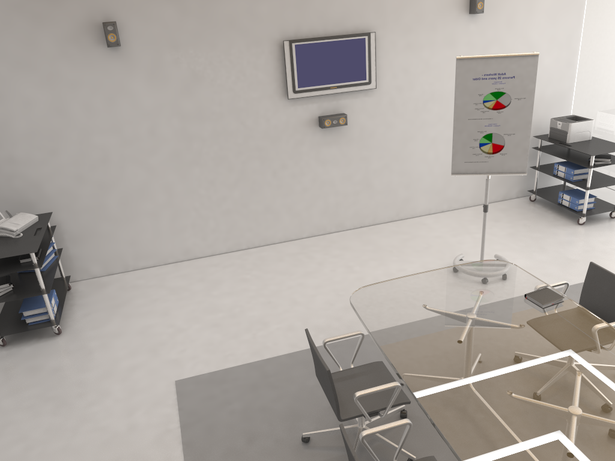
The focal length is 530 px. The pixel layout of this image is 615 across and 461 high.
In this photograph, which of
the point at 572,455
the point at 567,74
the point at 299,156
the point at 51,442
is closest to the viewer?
the point at 572,455

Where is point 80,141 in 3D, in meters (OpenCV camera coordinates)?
(-2.23, -0.88, 5.24)

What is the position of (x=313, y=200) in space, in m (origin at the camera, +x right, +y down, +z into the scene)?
(0.07, -0.35, 6.22)

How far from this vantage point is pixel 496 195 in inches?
274

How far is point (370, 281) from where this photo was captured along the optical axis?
17.5 feet

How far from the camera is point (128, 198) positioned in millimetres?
5589

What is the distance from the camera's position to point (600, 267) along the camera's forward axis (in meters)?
3.68

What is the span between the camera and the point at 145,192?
5.62 metres

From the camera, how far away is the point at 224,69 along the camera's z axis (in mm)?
5388

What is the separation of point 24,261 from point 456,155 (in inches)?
155

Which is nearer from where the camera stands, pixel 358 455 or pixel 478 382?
pixel 478 382

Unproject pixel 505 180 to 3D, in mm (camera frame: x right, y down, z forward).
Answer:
(2569, -651, 6915)

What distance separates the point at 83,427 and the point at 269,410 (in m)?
1.31

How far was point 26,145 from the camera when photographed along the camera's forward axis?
5117mm

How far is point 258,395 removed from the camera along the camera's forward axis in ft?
12.8

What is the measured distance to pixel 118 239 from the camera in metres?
5.72

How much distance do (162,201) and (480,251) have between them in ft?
11.4

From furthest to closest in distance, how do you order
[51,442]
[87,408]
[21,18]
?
[21,18] → [87,408] → [51,442]

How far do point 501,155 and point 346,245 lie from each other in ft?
6.66

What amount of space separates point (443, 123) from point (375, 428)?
4.50 meters

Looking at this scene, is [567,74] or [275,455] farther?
[567,74]

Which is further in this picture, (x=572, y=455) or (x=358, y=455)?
(x=358, y=455)

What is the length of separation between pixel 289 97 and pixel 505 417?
158 inches
